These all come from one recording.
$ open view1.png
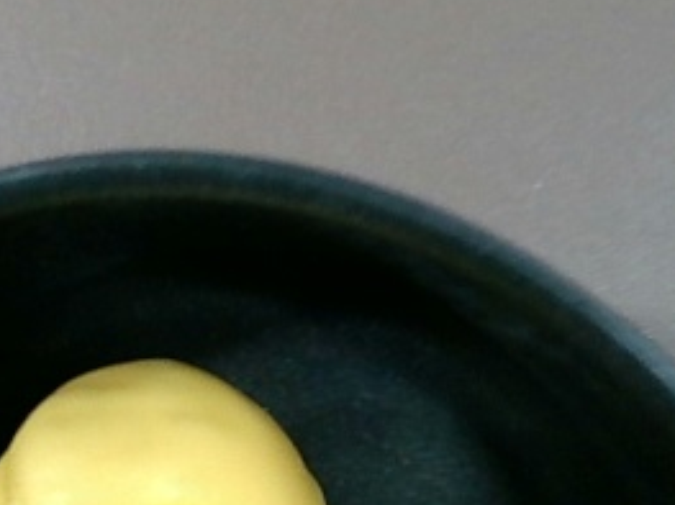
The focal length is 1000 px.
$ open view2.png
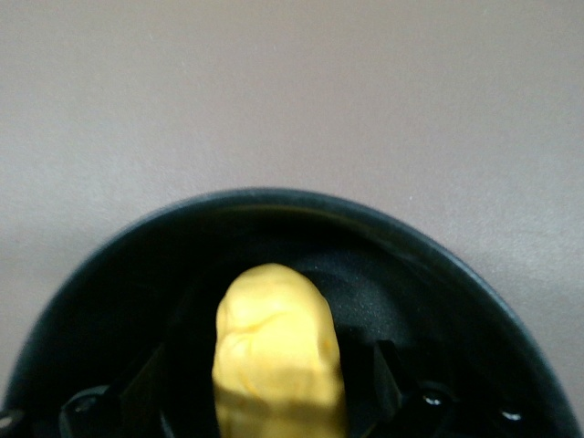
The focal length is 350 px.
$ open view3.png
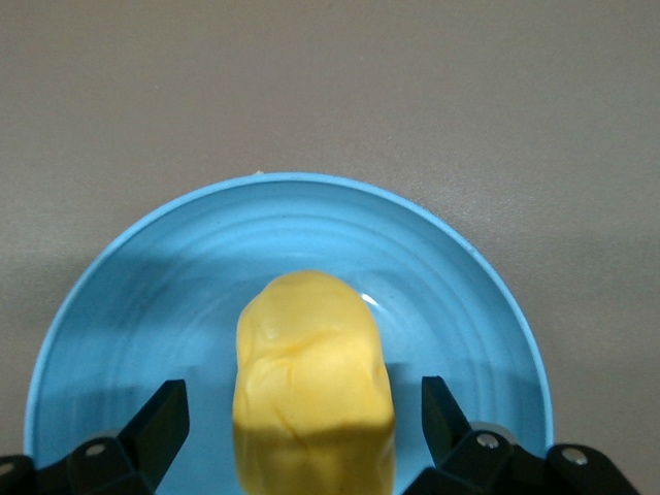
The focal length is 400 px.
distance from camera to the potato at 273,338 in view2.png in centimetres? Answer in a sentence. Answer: Along the camera's viewing axis, the potato at 273,338 in view2.png is 13.3 cm out.
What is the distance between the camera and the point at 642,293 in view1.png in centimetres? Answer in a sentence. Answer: The scene depth at the point at 642,293 in view1.png is 19.7 cm.
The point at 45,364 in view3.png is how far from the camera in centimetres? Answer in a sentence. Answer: The camera is separated from the point at 45,364 in view3.png by 14.8 cm.
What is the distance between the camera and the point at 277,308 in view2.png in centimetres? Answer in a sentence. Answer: The point at 277,308 in view2.png sits 13.7 cm from the camera.
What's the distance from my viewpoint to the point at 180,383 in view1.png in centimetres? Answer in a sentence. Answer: The image puts the point at 180,383 in view1.png at a depth of 13.8 cm.
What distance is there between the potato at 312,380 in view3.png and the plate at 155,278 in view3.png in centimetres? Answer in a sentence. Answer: The distance separating the potato at 312,380 in view3.png and the plate at 155,278 in view3.png is roughly 8.2 cm.
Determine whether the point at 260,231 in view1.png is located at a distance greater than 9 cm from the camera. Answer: yes
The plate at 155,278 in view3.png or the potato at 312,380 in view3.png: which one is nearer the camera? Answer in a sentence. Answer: Depth-wise, of the plate at 155,278 in view3.png and the potato at 312,380 in view3.png, the nearer is the potato.
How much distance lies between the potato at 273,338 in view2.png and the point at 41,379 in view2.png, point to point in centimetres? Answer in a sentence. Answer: Measured in 3D, the distance from the potato at 273,338 in view2.png to the point at 41,379 in view2.png is 7.7 cm.
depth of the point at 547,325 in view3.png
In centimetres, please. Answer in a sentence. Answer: The point at 547,325 in view3.png lies at roughly 17.2 cm from the camera.
